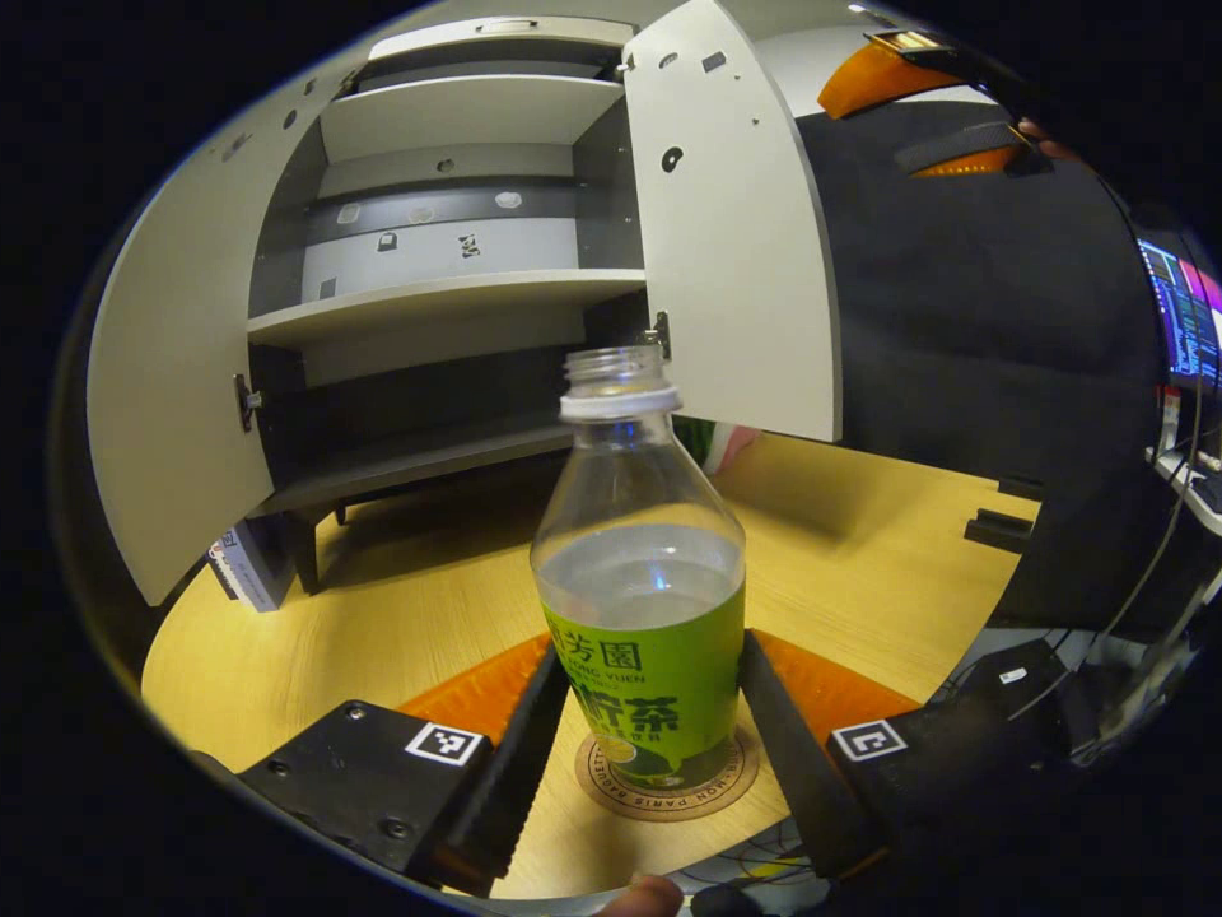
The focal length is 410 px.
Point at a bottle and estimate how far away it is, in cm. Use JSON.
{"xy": [638, 539], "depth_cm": 9.4}
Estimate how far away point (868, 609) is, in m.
0.267
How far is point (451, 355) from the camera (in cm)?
55.4
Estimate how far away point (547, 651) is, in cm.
12.1
